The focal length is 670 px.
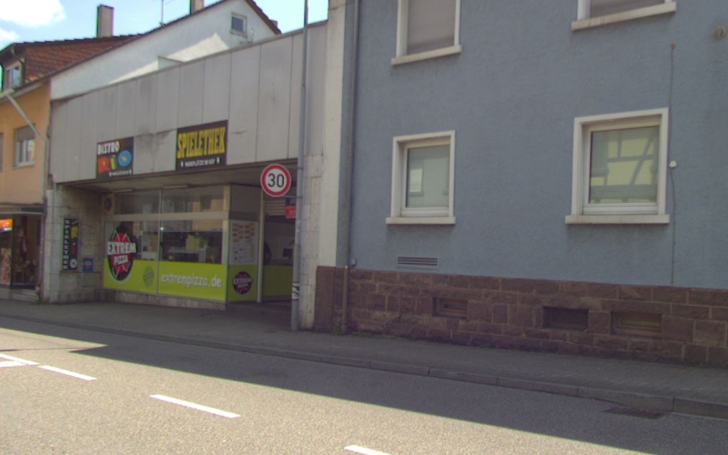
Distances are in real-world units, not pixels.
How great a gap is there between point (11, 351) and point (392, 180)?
22.0 ft

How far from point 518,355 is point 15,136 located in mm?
20630

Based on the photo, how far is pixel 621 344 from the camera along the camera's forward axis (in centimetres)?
882

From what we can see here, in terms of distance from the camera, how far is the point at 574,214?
30.6ft

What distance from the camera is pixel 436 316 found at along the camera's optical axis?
1094 centimetres

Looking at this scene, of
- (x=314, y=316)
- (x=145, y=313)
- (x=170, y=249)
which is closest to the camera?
(x=314, y=316)

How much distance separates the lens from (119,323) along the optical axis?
1548cm

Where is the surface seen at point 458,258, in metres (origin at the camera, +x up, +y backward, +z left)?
(-0.48, -10.63, -1.51)

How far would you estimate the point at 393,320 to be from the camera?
449 inches

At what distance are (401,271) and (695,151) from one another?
4.96m

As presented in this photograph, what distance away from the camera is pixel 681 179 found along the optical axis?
8.46 meters

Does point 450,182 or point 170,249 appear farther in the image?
point 170,249

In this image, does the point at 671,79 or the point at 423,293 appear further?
the point at 423,293

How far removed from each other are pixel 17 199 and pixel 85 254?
3.73m

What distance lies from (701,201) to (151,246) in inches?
615

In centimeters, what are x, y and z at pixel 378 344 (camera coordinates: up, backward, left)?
(-183, -1070, -25)

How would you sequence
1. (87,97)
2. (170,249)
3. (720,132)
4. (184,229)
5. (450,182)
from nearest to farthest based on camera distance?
1. (720,132)
2. (450,182)
3. (87,97)
4. (184,229)
5. (170,249)

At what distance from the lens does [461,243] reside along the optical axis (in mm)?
10634

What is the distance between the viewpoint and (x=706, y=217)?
27.0ft

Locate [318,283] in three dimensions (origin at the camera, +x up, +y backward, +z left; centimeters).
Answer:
(-102, -1256, 84)

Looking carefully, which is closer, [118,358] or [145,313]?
[118,358]

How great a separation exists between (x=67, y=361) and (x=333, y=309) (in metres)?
4.52

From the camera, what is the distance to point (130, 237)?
2049 cm
